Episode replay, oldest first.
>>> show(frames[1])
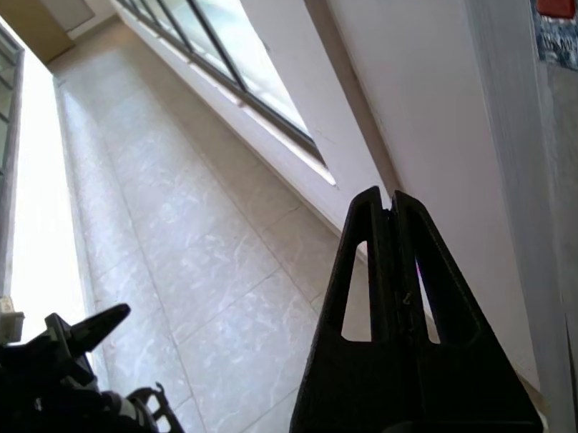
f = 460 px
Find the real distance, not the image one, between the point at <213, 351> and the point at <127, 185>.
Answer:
6.6 feet or so.
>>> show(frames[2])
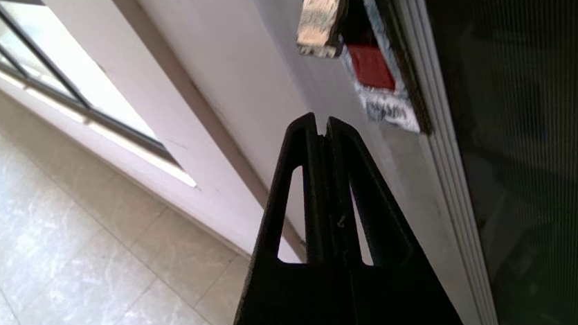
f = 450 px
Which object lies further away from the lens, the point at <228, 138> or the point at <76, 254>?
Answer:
The point at <76, 254> sits farther back.
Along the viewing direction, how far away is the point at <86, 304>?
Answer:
About 7.2 feet from the camera.
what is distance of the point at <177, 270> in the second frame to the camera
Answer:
It's 6.8 feet away.
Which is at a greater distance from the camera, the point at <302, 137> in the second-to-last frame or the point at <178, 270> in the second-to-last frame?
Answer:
The point at <178, 270> in the second-to-last frame, by depth.
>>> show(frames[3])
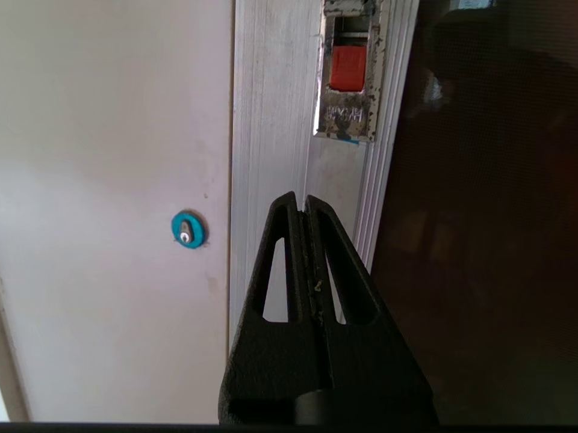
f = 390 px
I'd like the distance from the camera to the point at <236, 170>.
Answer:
About 1.4 feet.
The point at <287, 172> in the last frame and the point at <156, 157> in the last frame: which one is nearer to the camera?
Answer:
The point at <287, 172> in the last frame, it seems.
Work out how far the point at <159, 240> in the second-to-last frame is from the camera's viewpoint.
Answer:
It's roughly 7.4 feet from the lens.
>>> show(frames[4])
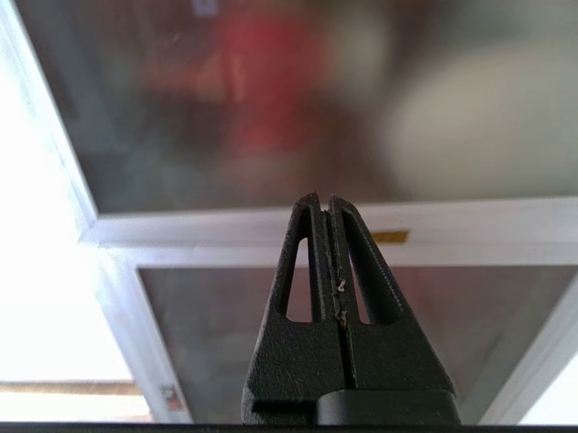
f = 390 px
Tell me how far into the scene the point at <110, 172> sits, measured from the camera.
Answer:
It's roughly 1.3 feet from the lens.
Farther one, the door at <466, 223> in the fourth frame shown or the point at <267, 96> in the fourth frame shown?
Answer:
Probably the door at <466, 223> in the fourth frame shown.
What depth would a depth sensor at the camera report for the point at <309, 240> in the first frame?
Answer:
It's about 7.5 feet away.
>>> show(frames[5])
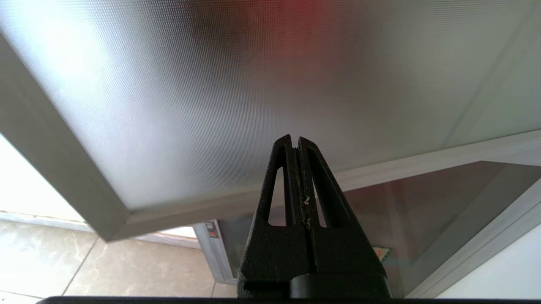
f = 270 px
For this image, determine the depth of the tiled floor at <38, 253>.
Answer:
4.0 feet.
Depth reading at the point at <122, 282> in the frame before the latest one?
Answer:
Its depth is about 1.6 feet.
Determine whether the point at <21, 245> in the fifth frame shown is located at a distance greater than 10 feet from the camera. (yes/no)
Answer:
No.
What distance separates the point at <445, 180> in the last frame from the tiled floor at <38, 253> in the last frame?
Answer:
Just about 5.2 feet.
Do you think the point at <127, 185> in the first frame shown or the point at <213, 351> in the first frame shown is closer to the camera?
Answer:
The point at <213, 351> in the first frame shown.
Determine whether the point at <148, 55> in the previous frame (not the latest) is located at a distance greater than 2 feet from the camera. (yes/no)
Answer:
No.
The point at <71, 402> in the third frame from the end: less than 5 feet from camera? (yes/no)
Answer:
Yes.
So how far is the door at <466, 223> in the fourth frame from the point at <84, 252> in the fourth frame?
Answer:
Estimated: 1.4 feet.
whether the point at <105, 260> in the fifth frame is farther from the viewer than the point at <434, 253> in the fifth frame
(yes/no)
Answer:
Yes.
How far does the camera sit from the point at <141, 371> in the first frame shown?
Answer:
Estimated at 7.5 feet.
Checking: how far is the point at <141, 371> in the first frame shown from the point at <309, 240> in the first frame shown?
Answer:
Straight line: 3.3 feet.
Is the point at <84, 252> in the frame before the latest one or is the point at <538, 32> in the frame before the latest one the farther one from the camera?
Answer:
The point at <84, 252> in the frame before the latest one, it's more distant.
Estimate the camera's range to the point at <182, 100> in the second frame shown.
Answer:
Roughly 3.1 feet.
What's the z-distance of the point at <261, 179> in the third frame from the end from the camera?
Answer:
About 1.4 feet.
